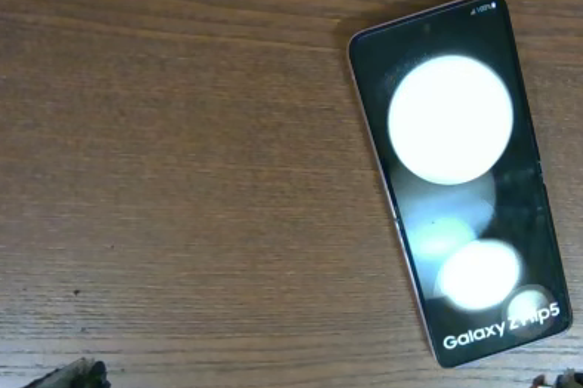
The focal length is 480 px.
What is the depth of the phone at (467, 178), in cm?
22.5
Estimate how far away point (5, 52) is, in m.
0.205
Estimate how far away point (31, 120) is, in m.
0.211
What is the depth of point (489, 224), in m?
0.224
